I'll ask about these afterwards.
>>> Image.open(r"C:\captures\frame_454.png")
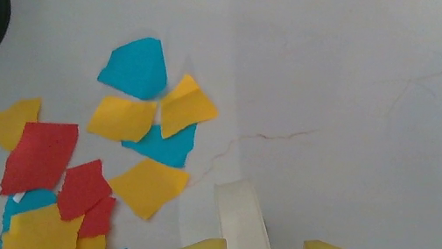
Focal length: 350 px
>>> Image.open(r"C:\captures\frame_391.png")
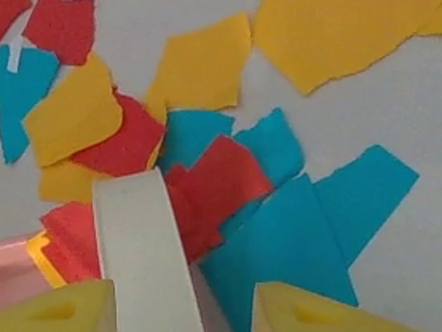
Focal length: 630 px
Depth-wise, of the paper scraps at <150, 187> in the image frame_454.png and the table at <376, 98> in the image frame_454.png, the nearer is the paper scraps.
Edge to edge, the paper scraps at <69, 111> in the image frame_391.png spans 5.0 centimeters.
